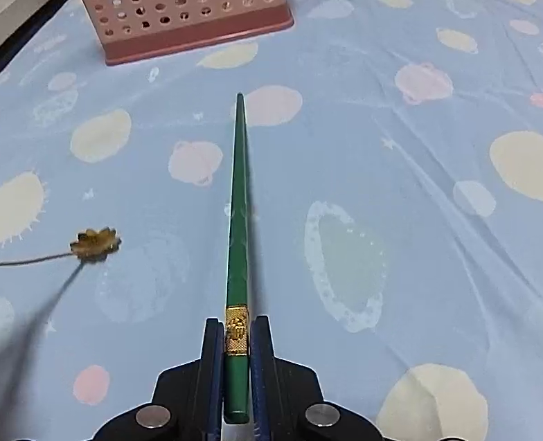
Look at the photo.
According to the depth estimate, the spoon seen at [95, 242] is 21.7 centimeters from the camera.
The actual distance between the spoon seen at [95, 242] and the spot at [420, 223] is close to 16.8 centimeters.
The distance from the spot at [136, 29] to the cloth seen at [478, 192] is 31.3 centimeters.
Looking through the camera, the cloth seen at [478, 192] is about 20.6 centimeters away.
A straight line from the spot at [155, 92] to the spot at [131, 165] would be 8.3 centimeters long.
